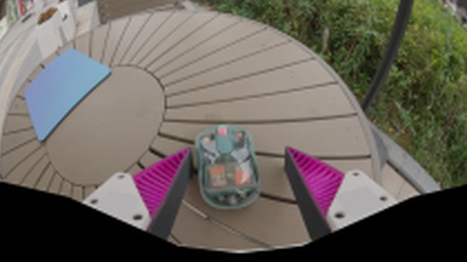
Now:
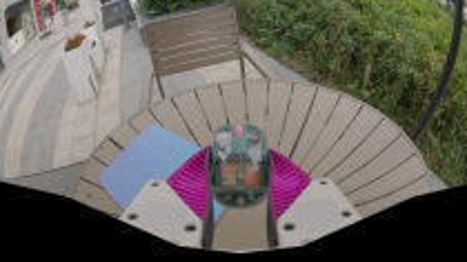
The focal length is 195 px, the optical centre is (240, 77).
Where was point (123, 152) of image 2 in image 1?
[44, 70]
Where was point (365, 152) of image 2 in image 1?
[248, 65]
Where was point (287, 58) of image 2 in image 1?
hidden
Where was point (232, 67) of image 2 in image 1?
hidden
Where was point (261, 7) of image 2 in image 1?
out of view
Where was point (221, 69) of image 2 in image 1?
hidden
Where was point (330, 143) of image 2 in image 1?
[205, 53]
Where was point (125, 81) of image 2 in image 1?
hidden
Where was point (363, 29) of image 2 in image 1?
out of view
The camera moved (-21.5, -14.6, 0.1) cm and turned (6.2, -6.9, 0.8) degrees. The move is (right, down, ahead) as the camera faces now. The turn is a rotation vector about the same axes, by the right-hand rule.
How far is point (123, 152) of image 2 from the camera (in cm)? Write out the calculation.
Match in image 1: (44, 70)
Lens distortion: too large to triangulate
Estimated depth ≈ 36.1 cm
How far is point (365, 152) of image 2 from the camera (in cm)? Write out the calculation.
Match in image 1: (248, 65)
Lens distortion: too large to triangulate
Estimated depth ≈ 32.9 cm
